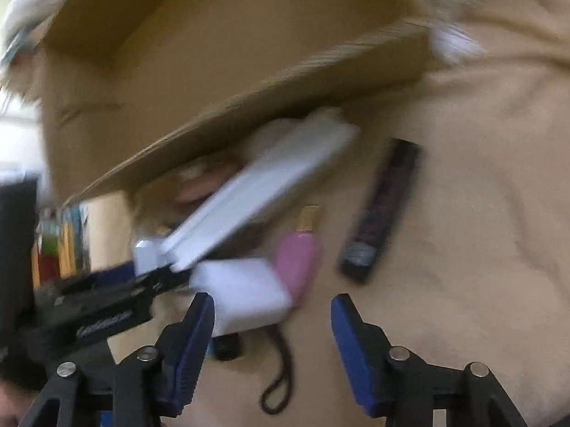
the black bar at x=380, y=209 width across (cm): 1.9
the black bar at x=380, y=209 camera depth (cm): 13.8
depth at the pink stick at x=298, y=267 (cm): 16.2
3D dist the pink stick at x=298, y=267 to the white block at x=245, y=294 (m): 0.035
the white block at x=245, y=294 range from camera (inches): 5.8
